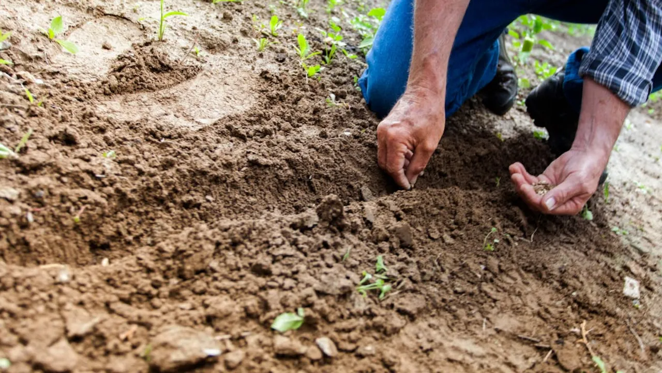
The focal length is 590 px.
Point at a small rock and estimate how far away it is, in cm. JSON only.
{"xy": [181, 348], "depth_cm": 61.6}
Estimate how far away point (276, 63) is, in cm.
106.5
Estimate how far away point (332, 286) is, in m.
0.70
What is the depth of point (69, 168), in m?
0.74
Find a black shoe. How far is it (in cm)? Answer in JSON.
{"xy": [555, 114], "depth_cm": 115.4}
